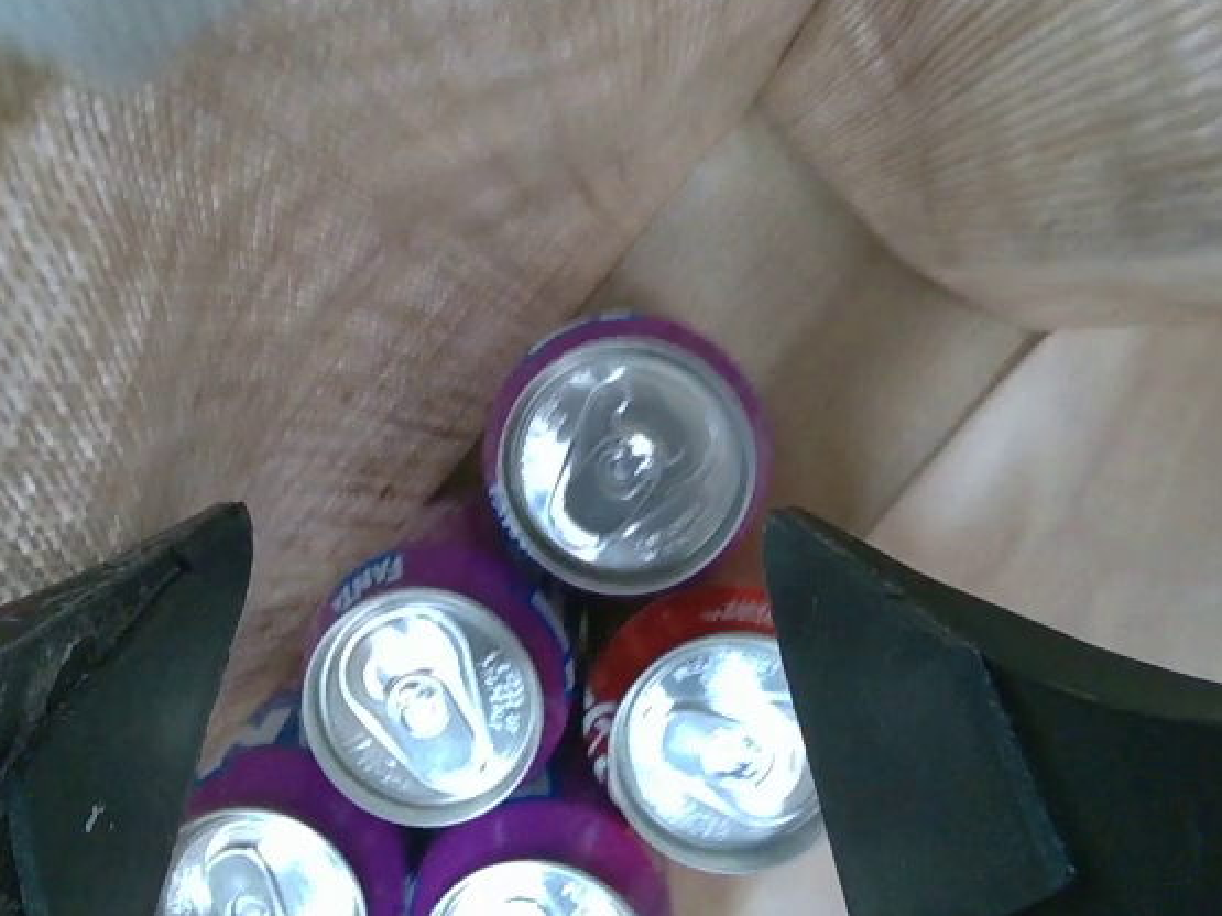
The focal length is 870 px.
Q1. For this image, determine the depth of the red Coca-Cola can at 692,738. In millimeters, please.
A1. It's about 185 millimeters away.

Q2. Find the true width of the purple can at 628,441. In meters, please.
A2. roughly 0.062 meters

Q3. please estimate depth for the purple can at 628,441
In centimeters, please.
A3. It's 18.1 centimeters away.

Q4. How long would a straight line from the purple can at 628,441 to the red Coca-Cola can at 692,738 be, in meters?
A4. Close to 0.066 meters.

